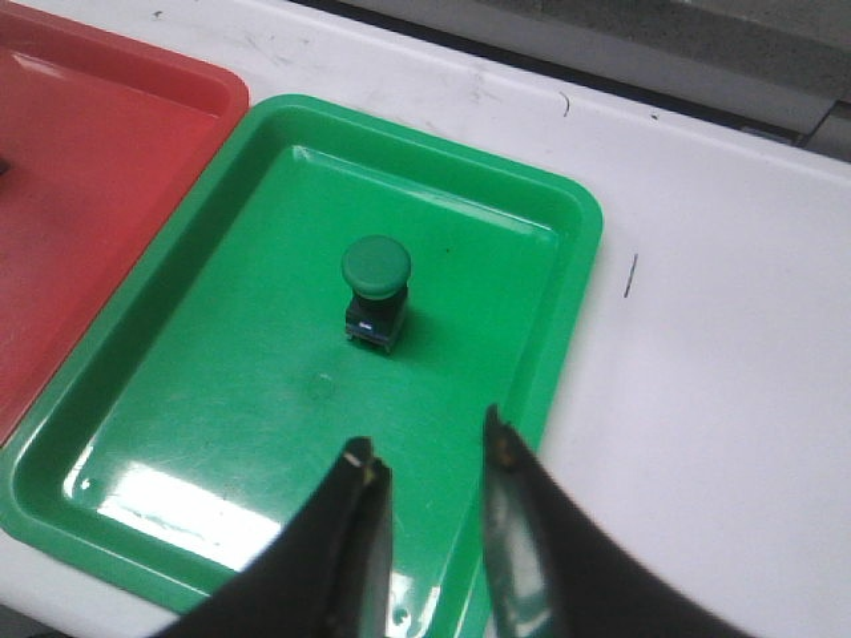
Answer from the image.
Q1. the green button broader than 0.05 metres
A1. no

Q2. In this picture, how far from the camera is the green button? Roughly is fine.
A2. 0.35 metres

